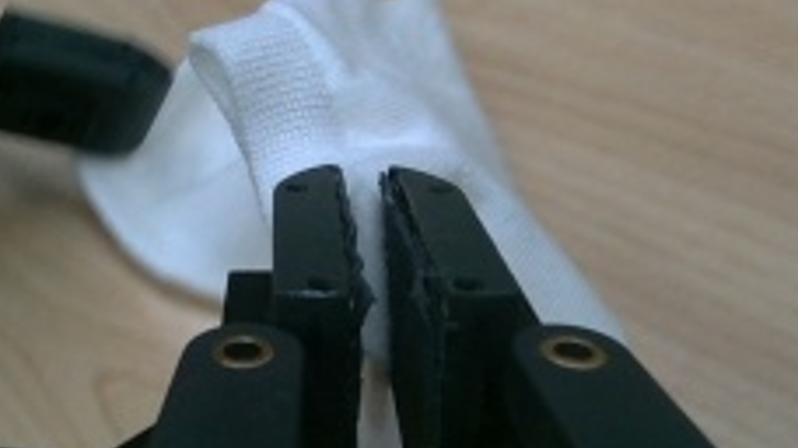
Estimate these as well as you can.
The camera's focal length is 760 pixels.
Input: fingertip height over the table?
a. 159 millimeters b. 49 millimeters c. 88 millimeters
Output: b. 49 millimeters
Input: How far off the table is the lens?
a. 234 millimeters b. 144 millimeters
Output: b. 144 millimeters
